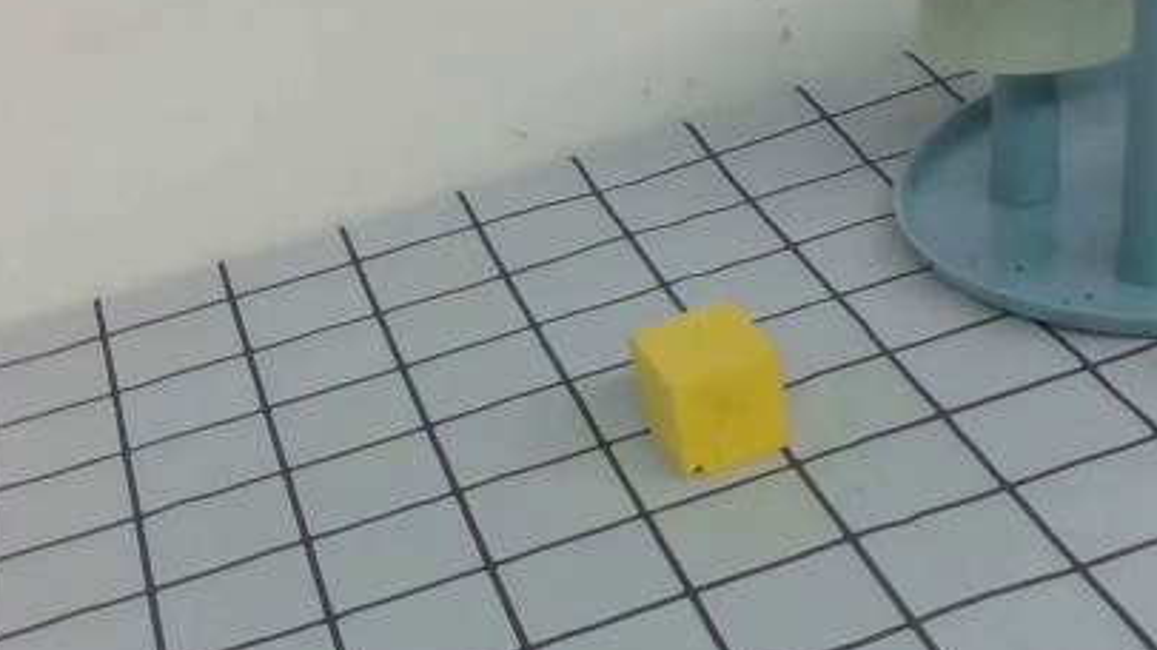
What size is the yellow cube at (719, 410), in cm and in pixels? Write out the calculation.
Real span ≈ 4.9 cm
Endpoints: (688, 315), (737, 463)
Apparent span = √((737 - 688)² + (463 - 315)²) = 156 px
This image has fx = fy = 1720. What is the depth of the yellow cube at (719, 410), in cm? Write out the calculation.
Depth = focal length × real span / apparent span = 1720 × 4.9 / 156 = 54.0 cm
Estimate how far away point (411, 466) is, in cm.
56.6
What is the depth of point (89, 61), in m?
0.64
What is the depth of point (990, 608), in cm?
47.2
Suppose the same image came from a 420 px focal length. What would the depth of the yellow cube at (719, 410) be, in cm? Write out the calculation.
Depth = focal length × real span / apparent span = 420 × 4.9 / 156 = 13.2 cm
